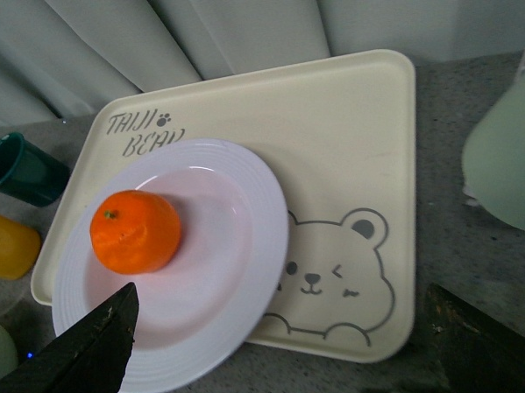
- Which way, up or down in its own camera frame, should the end effector shift to point directly at the green bowl near (0, 361)? Use a full sentence.
- Pointing the TCP at the green bowl near (0, 361) means moving it in the image down.
- Is the plate near (202, 304) located on the left relative to the gripper in this image? Yes or no?
- Yes.
- How far must you still advance to be level with the plate near (202, 304)? Give it in cm. Use a full sentence.
- Moving straight along its axis, the tool tip reaches the level of the plate near (202, 304) after 14.1 cm.
